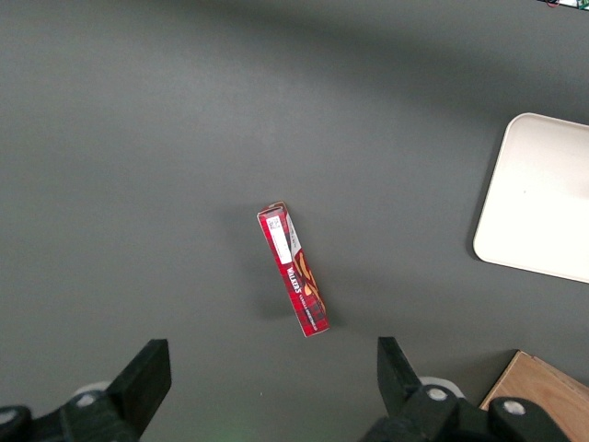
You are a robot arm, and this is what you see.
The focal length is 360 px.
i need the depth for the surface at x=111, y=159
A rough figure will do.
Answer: Close to 0.63 m.
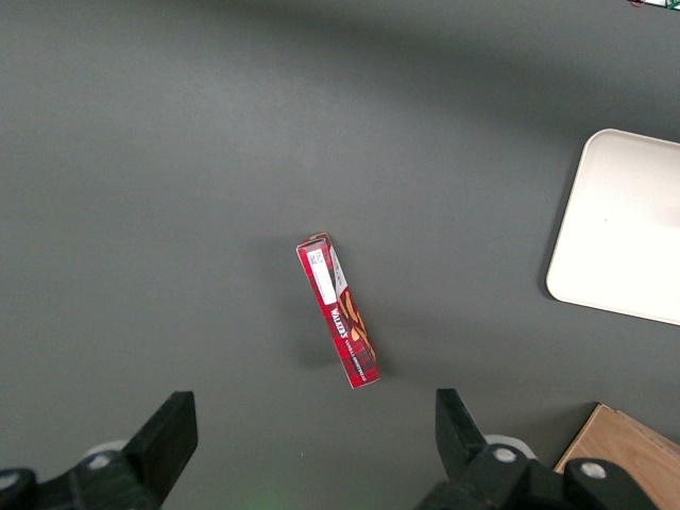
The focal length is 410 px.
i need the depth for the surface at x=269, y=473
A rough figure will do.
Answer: Close to 0.70 m.
